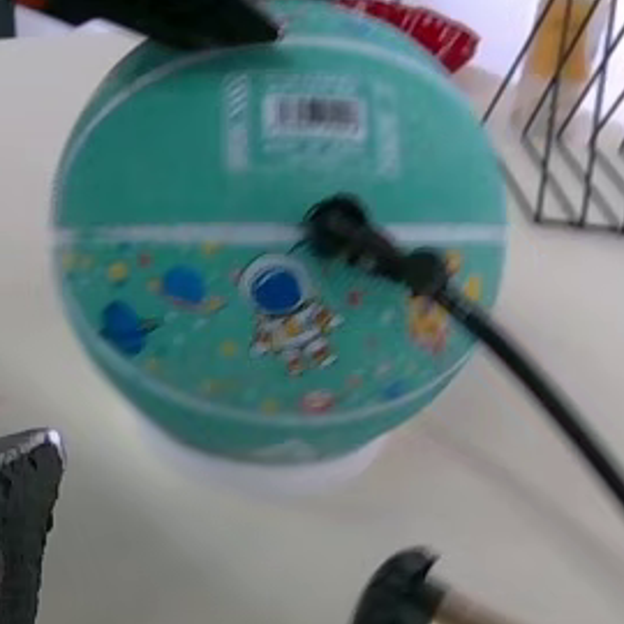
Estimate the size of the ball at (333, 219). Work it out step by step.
Physical size ≈ 15.0 cm
Opposite edges: (68, 309), (495, 165)
Size in pixels = √((495 - 68)² + (309 - 165)²) = 451 px
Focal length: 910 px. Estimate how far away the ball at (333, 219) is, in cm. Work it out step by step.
Depth = focal length · physical size / size in pixels = 910 · 15.0 / 451 = 30.3 cm
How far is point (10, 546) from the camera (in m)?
0.085
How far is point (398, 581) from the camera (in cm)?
28.5
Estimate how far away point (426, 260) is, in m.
0.263
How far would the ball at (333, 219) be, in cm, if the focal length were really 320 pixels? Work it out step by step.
Depth = focal length · physical size / size in pixels = 320 · 15.0 / 451 = 10.6 cm
